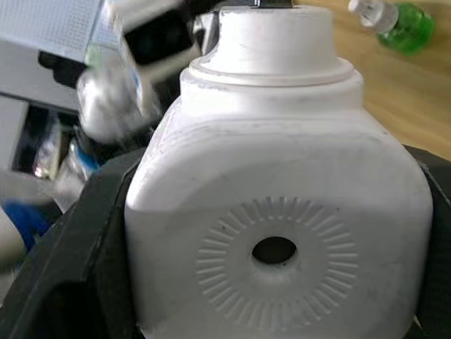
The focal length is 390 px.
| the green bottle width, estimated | 37 millimetres. |
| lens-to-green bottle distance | 349 millimetres. |
